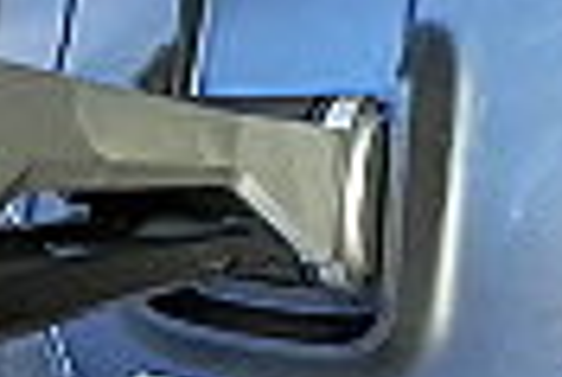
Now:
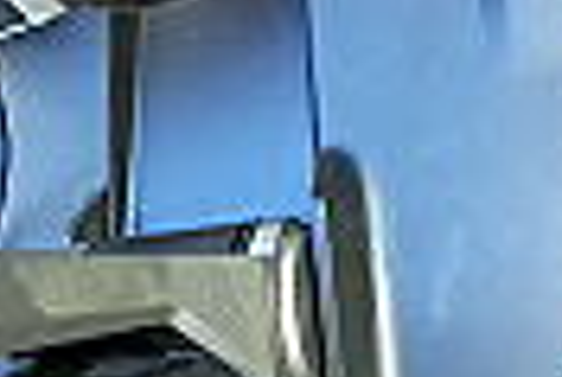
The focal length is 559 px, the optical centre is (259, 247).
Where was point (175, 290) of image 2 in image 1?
[241, 152]
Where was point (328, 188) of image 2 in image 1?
[417, 67]
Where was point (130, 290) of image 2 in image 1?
[196, 144]
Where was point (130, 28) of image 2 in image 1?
out of view
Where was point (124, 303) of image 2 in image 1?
[188, 157]
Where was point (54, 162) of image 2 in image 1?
[123, 8]
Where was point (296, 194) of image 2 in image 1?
[380, 70]
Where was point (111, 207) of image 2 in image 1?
[179, 63]
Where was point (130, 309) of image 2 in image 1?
[194, 165]
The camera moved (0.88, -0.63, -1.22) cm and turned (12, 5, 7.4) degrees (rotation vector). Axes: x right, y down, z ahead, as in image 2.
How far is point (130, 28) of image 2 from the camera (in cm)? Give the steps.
Same point in image 1: out of view, so can't triangulate
Estimated depth ≈ 53.8 cm
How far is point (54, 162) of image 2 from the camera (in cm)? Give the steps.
Same point in image 1: (123, 8)
Lens distortion: small
With the camera's turn undone = (123, 8) rotated by (-12, -5, -7.4) degrees = (59, 154)
Shift in y = 154 - 162 = -8 px, too small to triangulate
Estimated depth ≈ 51.1 cm
